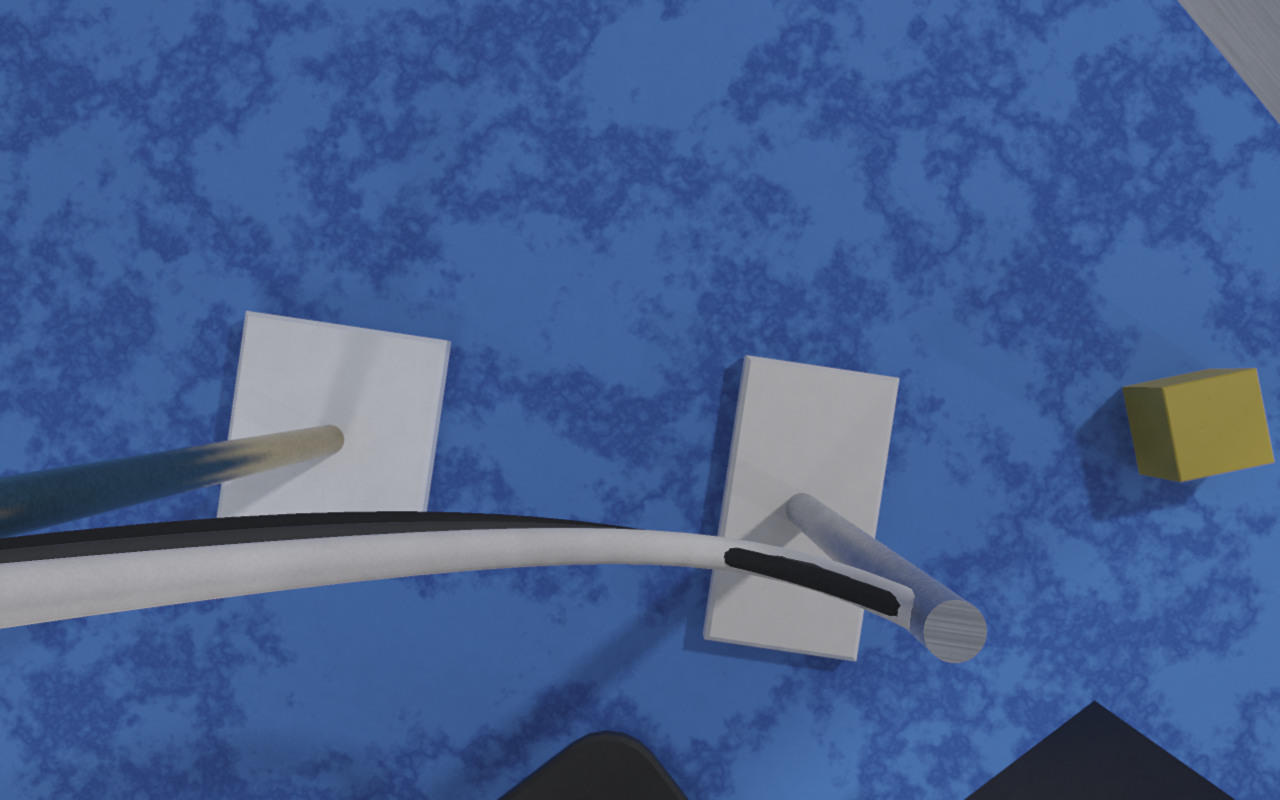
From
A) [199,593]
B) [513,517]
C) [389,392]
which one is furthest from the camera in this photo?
[389,392]

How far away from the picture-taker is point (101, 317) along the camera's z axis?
1.702 feet

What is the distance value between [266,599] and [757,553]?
28.5cm

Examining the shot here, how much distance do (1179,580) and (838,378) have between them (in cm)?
18.2

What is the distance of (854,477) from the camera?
0.506 meters

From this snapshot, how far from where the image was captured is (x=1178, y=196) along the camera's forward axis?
1.704 ft

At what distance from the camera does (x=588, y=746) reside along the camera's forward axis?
1.685 ft

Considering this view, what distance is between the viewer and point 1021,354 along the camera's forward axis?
521 millimetres

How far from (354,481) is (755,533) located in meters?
0.177

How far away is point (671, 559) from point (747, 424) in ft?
0.618

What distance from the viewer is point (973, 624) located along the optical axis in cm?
26.4

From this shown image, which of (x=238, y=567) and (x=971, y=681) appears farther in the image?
(x=971, y=681)

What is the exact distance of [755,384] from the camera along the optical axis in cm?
50.5

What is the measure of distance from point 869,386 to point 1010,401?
0.069 m

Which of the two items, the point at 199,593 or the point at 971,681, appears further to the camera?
the point at 971,681

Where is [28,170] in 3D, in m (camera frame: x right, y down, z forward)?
(-0.273, -0.102, 0.517)

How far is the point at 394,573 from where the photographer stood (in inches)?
9.88

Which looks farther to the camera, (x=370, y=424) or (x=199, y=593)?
(x=370, y=424)

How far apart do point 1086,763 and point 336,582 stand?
0.892ft

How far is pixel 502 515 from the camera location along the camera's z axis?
326mm

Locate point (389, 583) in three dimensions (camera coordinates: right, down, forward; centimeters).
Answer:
(-11.3, 8.3, 52.2)

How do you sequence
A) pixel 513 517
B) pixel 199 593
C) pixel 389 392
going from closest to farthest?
1. pixel 199 593
2. pixel 513 517
3. pixel 389 392

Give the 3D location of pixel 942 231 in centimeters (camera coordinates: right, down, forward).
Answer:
(13.6, -7.6, 51.9)
